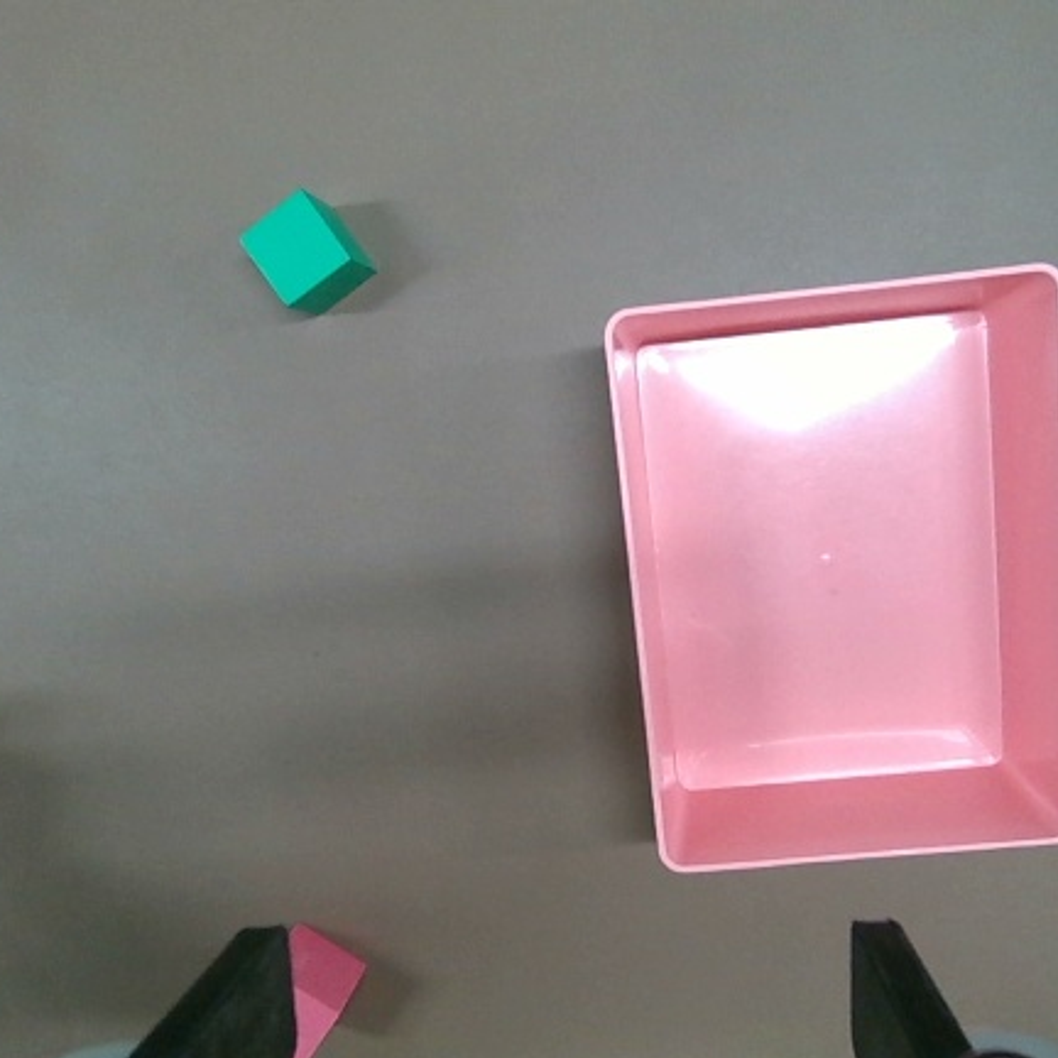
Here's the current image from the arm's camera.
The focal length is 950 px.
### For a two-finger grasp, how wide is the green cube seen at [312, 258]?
5.5 cm.

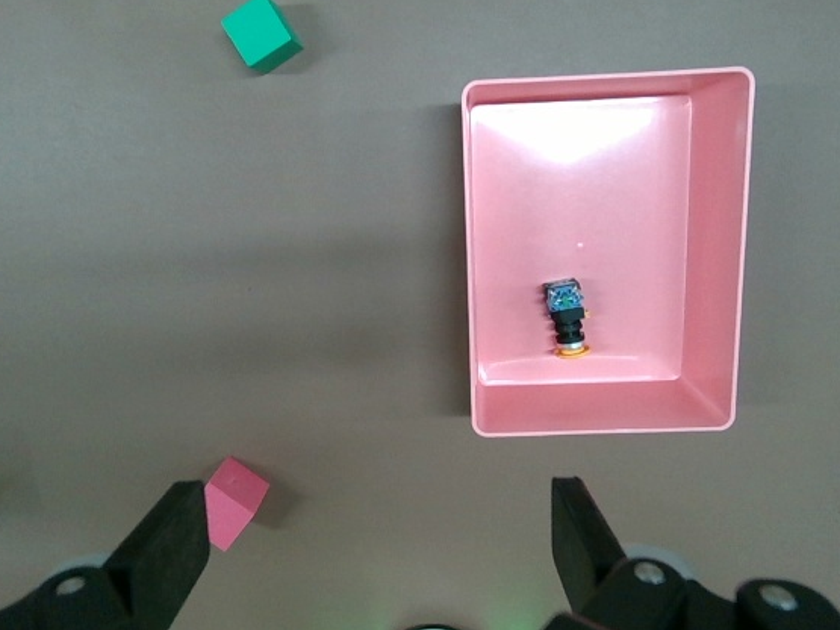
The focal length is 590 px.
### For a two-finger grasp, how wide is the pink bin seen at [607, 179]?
25.5 cm.

